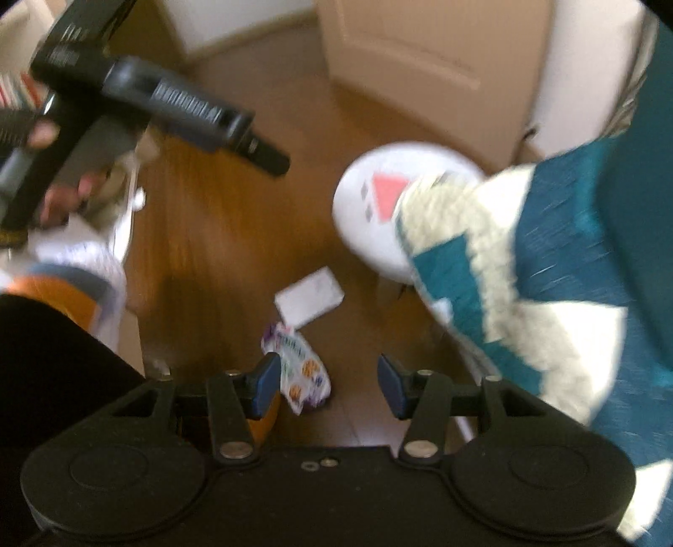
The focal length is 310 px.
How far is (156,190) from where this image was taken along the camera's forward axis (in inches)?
32.82

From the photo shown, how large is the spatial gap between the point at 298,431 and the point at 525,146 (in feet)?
2.89

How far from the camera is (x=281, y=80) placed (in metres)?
0.96

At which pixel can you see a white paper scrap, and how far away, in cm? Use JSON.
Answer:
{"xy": [309, 299], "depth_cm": 61.9}

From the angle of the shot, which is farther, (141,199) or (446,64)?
(141,199)

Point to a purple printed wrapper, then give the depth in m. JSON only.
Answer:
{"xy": [297, 366], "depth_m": 0.545}

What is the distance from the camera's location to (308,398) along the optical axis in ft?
1.69

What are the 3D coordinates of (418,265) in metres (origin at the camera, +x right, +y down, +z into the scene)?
(0.105, -0.025, 0.376)

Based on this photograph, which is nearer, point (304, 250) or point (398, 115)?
point (304, 250)

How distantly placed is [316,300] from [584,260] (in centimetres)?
49.2

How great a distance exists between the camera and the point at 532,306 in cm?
21.7

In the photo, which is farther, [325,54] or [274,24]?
[274,24]

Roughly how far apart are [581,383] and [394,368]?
0.18 meters

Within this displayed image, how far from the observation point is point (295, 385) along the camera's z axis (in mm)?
528

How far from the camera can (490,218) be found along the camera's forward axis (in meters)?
0.24

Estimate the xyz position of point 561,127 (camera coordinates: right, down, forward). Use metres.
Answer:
(0.538, -0.374, 0.518)

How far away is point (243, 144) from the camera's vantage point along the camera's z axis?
18.5cm

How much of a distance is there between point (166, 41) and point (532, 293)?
2.19 m

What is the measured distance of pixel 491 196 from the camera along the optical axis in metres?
0.23
